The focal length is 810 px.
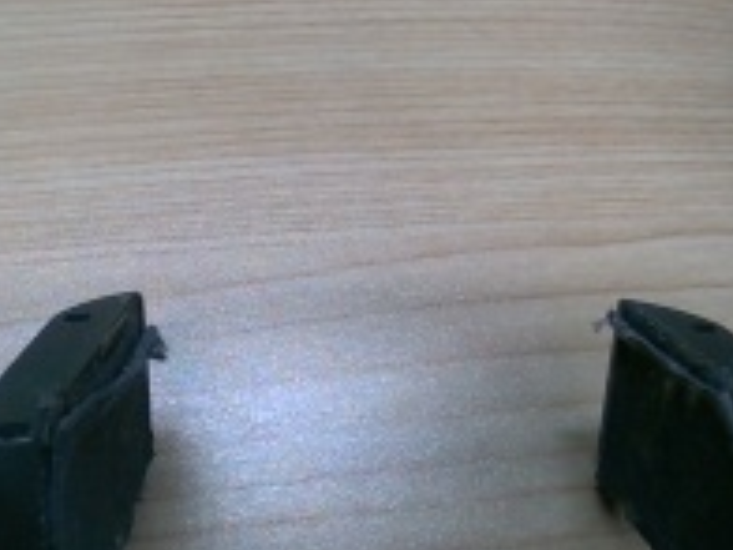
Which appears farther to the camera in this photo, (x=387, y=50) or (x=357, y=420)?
(x=387, y=50)

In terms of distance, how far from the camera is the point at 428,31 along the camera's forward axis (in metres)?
0.154

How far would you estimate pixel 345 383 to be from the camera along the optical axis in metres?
0.114

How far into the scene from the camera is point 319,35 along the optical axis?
0.151 meters

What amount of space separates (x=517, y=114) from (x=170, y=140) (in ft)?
0.196

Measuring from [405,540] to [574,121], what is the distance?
0.260 ft

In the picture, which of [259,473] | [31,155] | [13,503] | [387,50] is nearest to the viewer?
[13,503]

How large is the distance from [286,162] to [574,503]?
0.225 feet

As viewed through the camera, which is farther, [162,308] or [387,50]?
[387,50]

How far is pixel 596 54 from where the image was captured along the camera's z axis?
0.506 feet

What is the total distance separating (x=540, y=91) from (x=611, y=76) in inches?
0.55

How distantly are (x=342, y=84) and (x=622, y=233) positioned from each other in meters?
0.054

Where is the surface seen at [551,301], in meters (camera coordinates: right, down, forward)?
(0.027, 0.004, 0.124)

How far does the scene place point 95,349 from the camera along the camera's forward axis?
77 mm

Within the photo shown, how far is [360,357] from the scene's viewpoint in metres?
0.116

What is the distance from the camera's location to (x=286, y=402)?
11.2 cm

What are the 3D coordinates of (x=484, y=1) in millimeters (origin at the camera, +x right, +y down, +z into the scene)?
(22, -52, 160)

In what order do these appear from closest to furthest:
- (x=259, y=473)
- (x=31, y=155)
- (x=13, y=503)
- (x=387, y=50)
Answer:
(x=13, y=503)
(x=259, y=473)
(x=31, y=155)
(x=387, y=50)

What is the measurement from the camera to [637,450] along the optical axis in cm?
8.9

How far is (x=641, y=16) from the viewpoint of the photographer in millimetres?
161

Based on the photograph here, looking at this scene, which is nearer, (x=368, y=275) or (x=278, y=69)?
(x=368, y=275)

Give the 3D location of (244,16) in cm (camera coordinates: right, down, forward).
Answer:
(-2.3, -4.8, 15.2)
